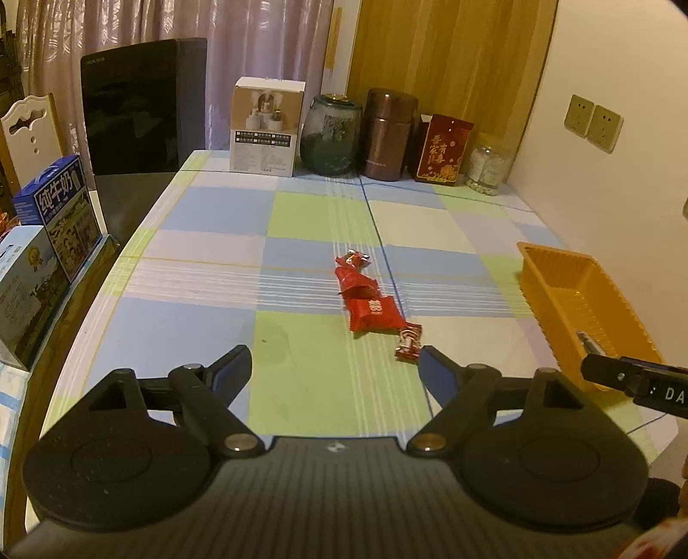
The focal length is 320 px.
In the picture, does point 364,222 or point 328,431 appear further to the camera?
point 364,222

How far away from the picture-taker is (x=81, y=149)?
1.318 meters

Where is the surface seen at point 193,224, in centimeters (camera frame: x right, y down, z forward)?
(-21.9, -7.4, 46.5)

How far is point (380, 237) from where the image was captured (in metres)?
0.516

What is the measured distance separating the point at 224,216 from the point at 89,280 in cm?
56.9

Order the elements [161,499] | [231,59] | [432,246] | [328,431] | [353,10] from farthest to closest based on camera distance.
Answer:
[231,59] > [353,10] > [432,246] > [328,431] > [161,499]

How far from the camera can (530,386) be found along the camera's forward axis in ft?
0.257

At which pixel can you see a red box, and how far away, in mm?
(443,150), 658 mm

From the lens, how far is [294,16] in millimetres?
1080

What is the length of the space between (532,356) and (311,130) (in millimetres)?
568

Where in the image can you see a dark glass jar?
[331, 133]

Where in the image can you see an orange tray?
(555,274)

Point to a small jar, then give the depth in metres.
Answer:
(488, 165), 0.683 metres

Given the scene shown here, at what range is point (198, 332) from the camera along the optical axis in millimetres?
320

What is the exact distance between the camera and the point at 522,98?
25.86 inches

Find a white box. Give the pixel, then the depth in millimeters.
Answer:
(266, 124), 557 millimeters

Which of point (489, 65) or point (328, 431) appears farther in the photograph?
point (489, 65)

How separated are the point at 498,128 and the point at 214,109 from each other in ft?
4.155

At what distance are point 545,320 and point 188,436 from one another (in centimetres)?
46.0

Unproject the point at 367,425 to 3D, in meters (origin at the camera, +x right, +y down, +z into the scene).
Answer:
(0.030, 0.141, 0.273)

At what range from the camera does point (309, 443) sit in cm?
6.0

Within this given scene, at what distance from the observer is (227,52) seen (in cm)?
118.3

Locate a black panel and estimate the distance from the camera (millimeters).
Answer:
[137,108], 644 millimeters
